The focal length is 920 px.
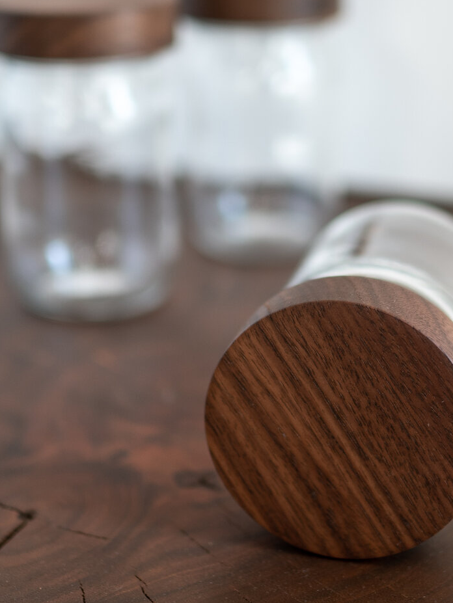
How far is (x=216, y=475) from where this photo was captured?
0.49 metres

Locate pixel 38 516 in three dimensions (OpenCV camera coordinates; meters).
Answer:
(-0.09, 0.11, 0.46)

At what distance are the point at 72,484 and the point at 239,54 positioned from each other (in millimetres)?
439

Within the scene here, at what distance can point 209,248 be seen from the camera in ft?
2.58

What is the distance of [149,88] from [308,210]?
0.68ft

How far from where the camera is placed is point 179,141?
0.93 metres

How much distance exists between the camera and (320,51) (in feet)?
2.59

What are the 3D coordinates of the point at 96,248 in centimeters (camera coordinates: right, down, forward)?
(-10, -4, 72)

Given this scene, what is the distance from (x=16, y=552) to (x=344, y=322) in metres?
0.19

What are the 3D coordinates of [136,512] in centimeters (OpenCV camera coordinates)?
(-4, 11, 46)

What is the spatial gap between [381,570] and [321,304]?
0.13 meters

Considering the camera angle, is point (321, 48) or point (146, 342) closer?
point (146, 342)

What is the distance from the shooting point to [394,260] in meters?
0.46

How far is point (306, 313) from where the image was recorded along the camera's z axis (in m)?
0.38

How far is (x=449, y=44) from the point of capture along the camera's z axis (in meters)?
0.83

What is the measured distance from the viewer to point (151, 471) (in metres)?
0.49

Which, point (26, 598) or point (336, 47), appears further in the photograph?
point (336, 47)

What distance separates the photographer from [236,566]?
0.42m

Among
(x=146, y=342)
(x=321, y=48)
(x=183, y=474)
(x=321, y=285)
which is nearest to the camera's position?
(x=321, y=285)

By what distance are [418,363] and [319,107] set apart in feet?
1.60

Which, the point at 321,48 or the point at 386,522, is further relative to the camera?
the point at 321,48

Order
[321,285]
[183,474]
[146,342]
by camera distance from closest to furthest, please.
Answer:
[321,285]
[183,474]
[146,342]

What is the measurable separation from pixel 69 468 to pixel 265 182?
1.37 ft
